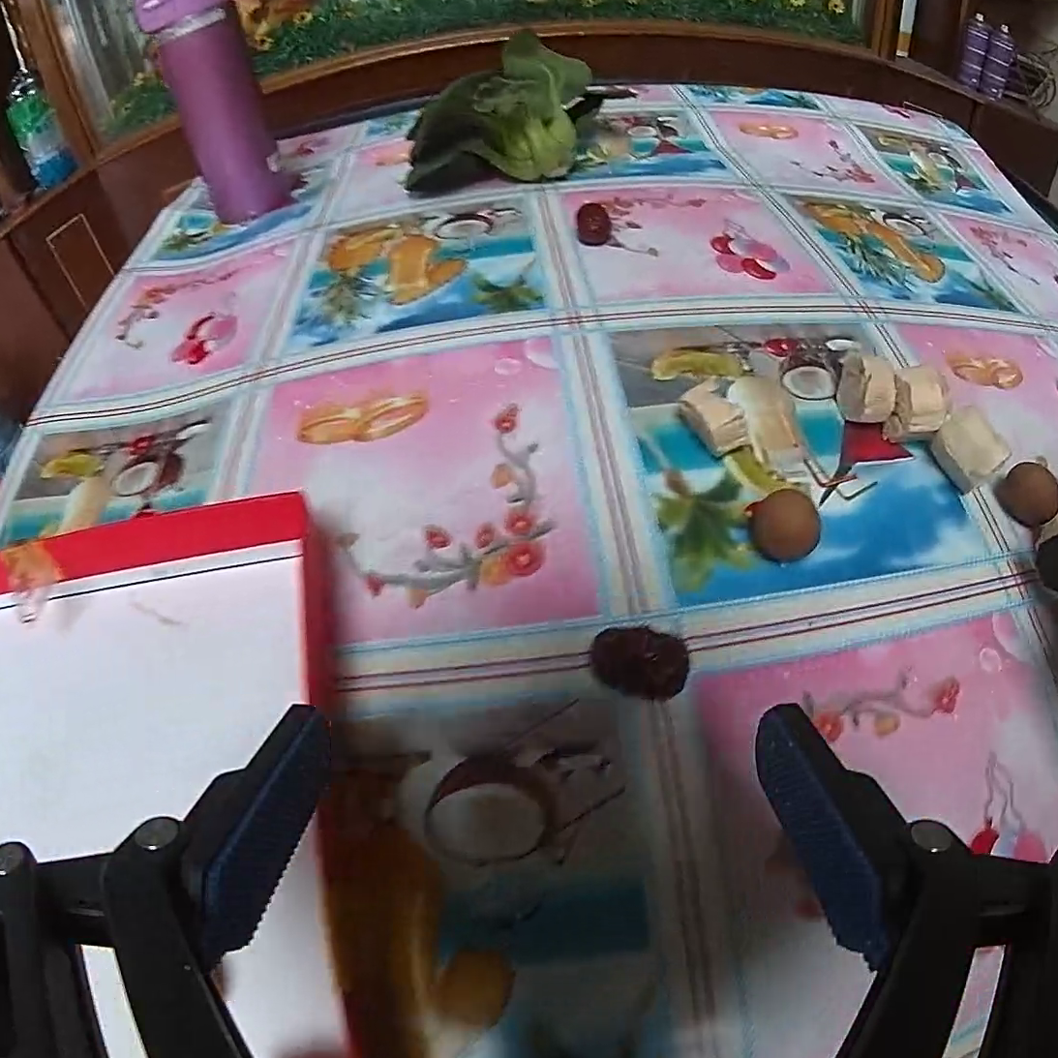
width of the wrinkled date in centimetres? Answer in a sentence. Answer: The real width of the wrinkled date is roughly 2.7 centimetres.
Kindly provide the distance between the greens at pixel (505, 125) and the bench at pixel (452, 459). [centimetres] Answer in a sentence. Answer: Measured in 3D, the distance from the greens to the bench is 23.3 centimetres.
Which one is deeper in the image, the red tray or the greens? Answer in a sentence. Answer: Given the greens and the red tray, the farther one from the lens is the greens.
